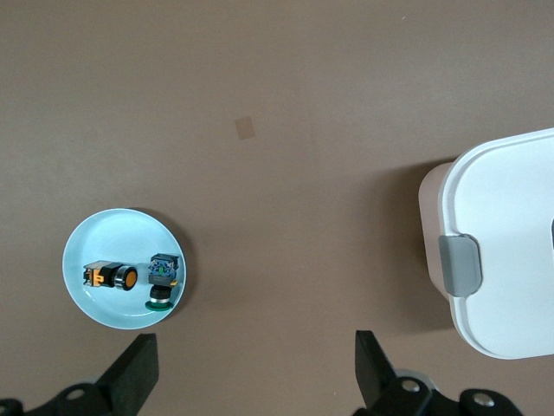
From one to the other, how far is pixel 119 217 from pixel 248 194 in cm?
19.6

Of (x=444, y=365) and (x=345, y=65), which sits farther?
(x=444, y=365)

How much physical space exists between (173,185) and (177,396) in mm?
339

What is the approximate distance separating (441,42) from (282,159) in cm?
27.0

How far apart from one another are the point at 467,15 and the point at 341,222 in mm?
329

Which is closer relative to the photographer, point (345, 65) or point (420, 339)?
point (345, 65)

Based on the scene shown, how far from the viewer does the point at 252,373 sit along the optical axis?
52.7 centimetres

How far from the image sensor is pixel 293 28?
46.0 centimetres

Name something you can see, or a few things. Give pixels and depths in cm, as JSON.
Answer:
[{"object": "plate", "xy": [96, 251], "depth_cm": 50.7}, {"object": "switch", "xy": [111, 277], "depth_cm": 47.4}]

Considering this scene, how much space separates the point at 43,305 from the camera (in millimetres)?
524

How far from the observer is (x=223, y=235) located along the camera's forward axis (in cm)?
50.1

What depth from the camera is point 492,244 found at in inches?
13.27

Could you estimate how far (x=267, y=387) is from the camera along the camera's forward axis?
0.53 m

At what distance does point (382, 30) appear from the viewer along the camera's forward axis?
0.46 m

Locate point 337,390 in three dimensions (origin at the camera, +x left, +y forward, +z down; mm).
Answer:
(-91, 526, 282)

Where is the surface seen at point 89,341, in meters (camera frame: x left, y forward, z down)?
(0.302, 0.529, 0.207)

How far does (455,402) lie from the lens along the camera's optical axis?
0.10 metres
